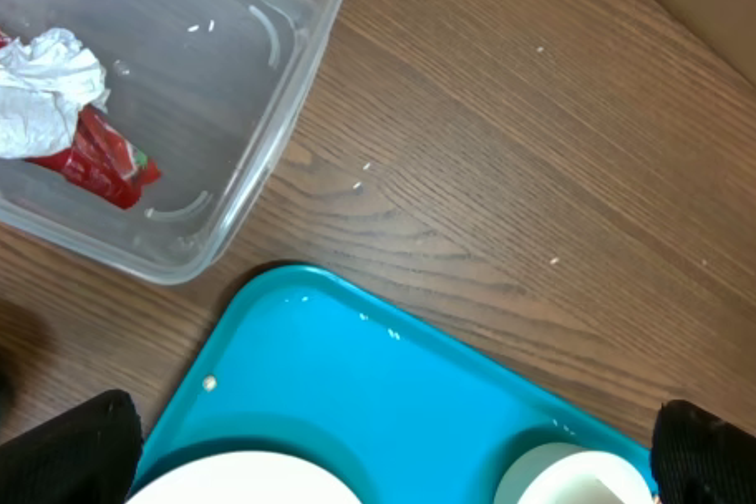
Which object has less sideways clearance from the picture's right border, the red wrapper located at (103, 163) or the cup?
Answer: the cup
Which side of the red wrapper would I tap, right or left as seen in the image, to move it farther from the cup?
Answer: right
